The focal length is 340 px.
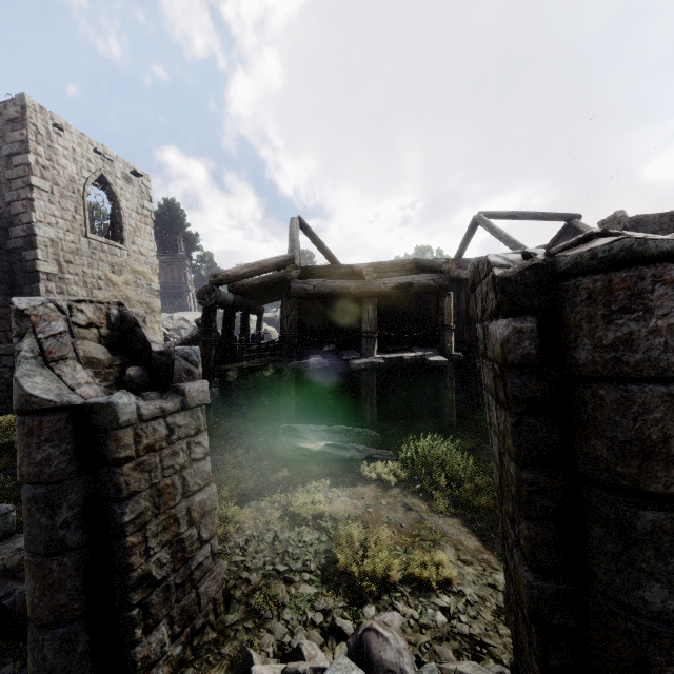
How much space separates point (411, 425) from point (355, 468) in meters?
3.55

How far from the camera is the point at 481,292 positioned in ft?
9.44

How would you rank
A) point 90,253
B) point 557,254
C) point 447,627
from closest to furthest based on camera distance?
point 557,254, point 447,627, point 90,253

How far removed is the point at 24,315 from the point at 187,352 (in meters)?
1.60

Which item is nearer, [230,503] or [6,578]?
[6,578]

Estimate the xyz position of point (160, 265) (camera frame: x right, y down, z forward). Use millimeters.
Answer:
(-19040, -7673, 36375)

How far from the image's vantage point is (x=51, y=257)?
12.2m

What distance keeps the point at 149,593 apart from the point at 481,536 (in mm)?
5161

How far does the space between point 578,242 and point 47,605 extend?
5.03 meters

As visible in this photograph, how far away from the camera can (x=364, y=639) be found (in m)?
3.39

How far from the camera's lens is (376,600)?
14.8 ft

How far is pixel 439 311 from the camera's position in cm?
984

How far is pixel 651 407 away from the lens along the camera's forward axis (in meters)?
1.74

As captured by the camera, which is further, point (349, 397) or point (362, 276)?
point (349, 397)

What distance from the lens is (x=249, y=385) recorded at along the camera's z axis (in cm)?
1452

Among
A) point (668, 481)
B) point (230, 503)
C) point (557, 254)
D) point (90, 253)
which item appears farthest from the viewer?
point (90, 253)

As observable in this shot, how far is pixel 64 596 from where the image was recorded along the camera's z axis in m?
2.94

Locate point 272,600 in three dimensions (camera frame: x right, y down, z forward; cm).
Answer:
(-84, 342, 437)

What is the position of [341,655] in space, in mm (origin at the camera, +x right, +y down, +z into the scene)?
(46, 3104, 3283)

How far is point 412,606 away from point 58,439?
4577mm

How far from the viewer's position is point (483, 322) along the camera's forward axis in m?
2.94

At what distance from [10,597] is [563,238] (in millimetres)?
22273

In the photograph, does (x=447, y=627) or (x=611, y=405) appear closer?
(x=611, y=405)
